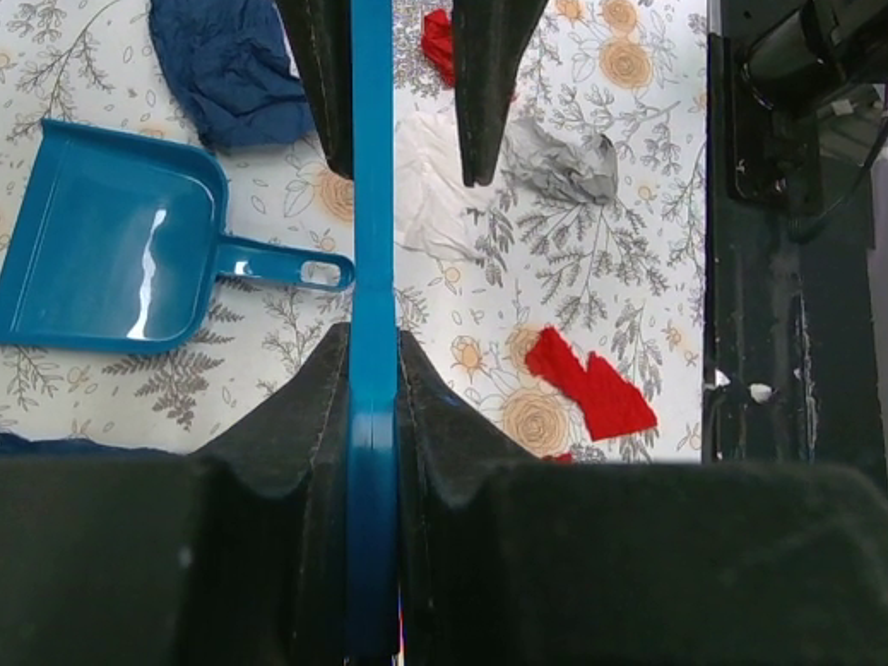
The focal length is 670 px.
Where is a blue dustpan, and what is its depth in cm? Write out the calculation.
Pixel: (122, 247)
Endpoints: (14, 230), (338, 290)
Apparent size = sqrt((338 - 14)^2 + (290 - 230)^2) = 330 px
Real size: about 17.7 cm
Distance from the camera = focal length * real size / apparent size = 670 * 17.7 / 330 = 35.9 cm
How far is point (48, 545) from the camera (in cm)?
3.1
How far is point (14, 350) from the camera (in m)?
0.34
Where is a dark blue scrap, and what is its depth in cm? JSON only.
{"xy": [216, 33], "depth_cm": 40.8}
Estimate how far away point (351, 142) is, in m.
0.14
